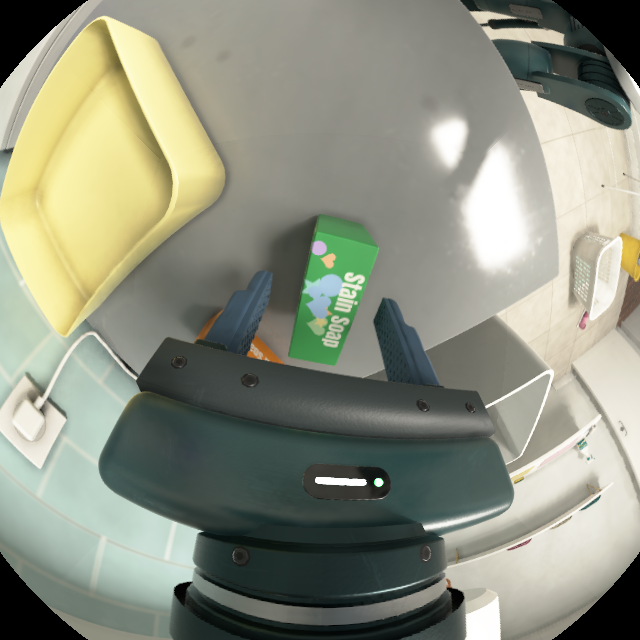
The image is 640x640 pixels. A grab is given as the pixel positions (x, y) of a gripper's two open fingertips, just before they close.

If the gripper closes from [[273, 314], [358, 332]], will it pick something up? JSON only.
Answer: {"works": true}

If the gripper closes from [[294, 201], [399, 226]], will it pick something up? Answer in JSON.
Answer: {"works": false, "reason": "off_balance"}

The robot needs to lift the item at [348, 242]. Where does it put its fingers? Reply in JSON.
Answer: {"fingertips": [[286, 278], [365, 296]]}

